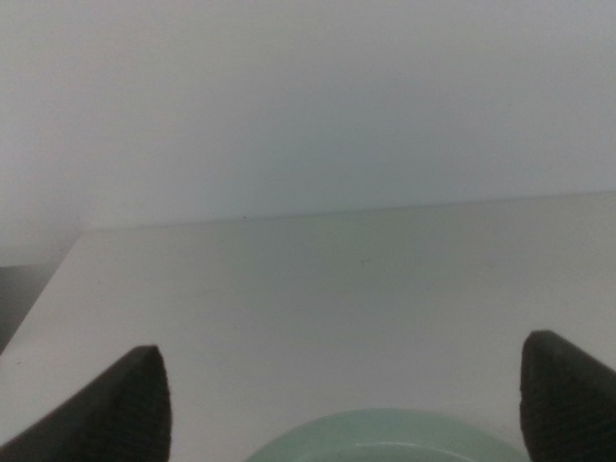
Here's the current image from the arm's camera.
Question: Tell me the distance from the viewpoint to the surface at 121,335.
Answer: 47.1 centimeters.

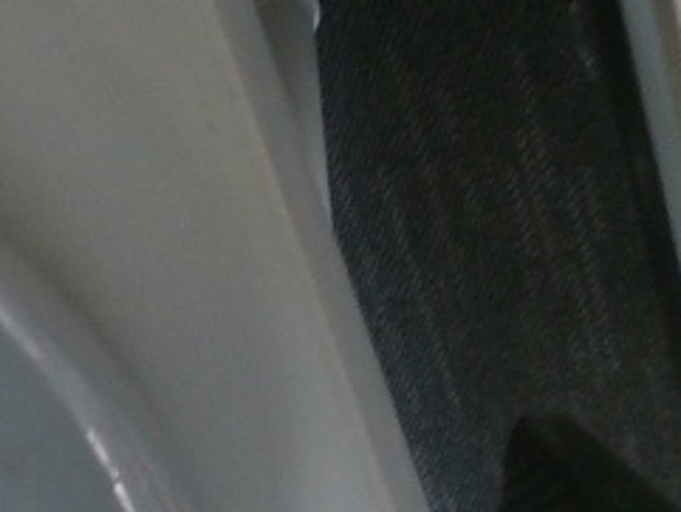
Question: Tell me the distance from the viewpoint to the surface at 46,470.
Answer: 15.8 centimeters.

